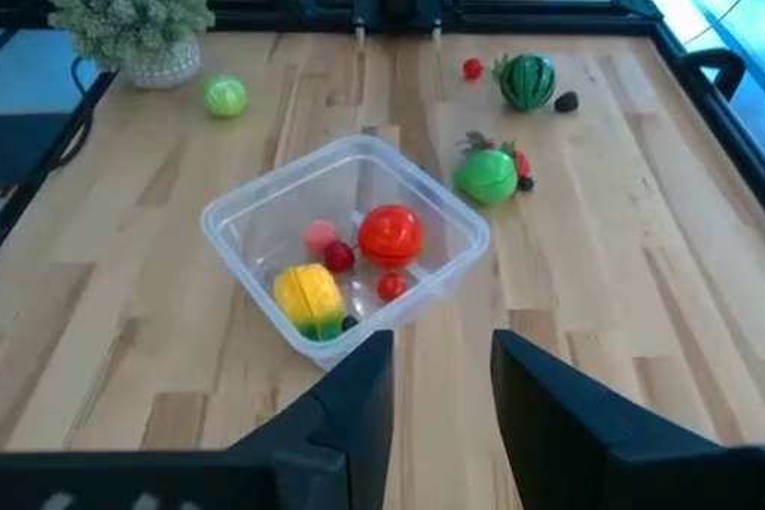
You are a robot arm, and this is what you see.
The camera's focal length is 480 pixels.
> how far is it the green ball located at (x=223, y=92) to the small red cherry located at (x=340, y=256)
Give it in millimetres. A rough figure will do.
272
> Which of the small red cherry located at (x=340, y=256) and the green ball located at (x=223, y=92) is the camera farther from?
green ball
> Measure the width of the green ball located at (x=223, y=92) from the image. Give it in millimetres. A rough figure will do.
45
